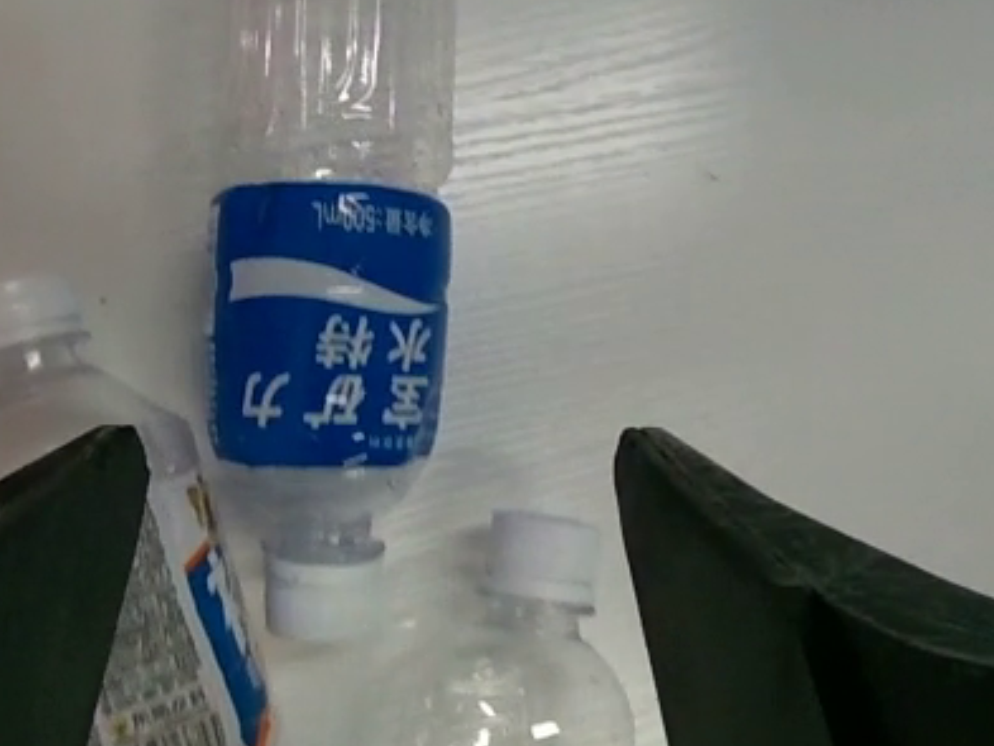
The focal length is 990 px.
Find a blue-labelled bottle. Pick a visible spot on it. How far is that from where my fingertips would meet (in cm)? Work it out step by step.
Where the fingertips would meet: at (375, 445), depth ≈ 14.9 cm
Blue-labelled bottle: at (332, 228), depth ≈ 23.2 cm
Ahead = object depth − fingertip depth = 23.2 − 14.9 = 8.3 cm
Right of the fingertips ≈ -1.3 cm
Down from the fingertips ≈ -4.2 cm
Distance = √(ahead² + right² + down²) = √(8.3² + (-1.3)² + (-4.2)²) = 9.4 cm
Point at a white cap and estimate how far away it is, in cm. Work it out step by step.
Location: (539, 552)
Edge pixels: (488, 549), (595, 567)
Size in the image = √((595 − 488)² + (567 − 549)²) = 109 px
Real size ≈ 2.8 cm
Depth = focal length × real size ÷ size in the image = 990 × 2.8 ÷ 109 = 25.4 cm
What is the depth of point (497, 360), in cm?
30.1
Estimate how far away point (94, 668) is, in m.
0.130
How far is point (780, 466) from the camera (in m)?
0.312
